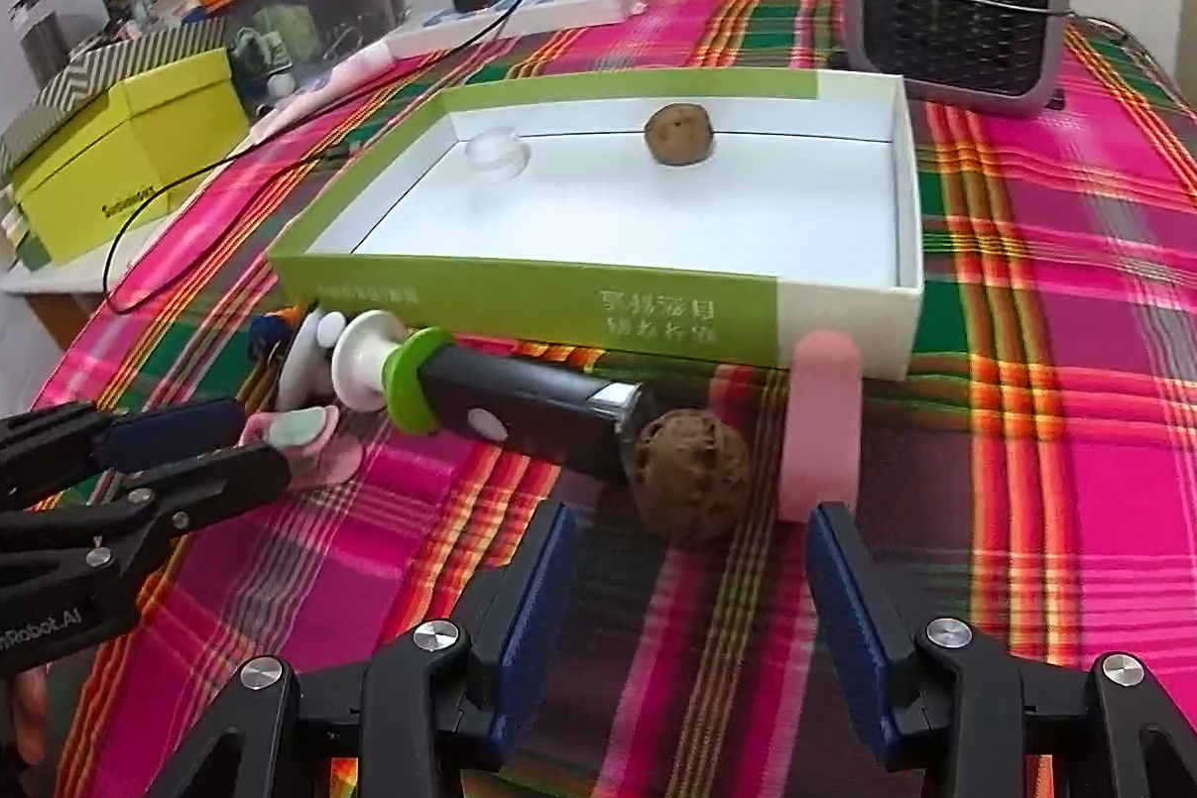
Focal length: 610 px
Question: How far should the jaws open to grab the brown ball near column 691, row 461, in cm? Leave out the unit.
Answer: 2.8

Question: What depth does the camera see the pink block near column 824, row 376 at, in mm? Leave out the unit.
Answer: 148

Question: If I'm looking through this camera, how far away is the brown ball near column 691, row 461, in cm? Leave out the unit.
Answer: 13.4

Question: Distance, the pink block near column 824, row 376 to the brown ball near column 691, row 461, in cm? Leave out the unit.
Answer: 4.0

